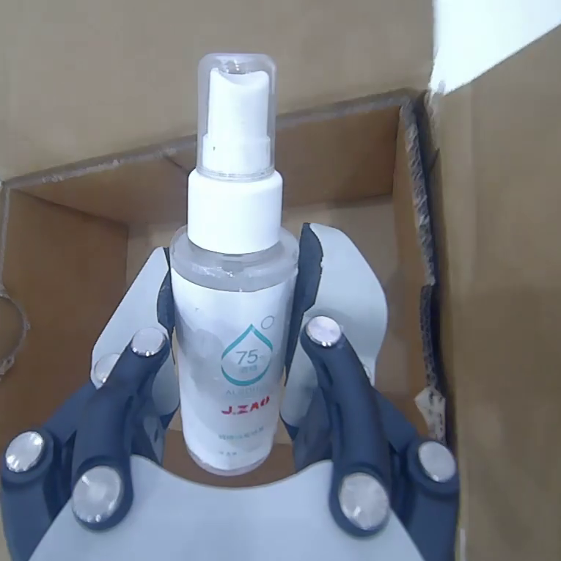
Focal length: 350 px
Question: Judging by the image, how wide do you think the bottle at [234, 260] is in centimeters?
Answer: 3.8 centimetres

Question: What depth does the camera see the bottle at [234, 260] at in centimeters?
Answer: 10.4 centimetres

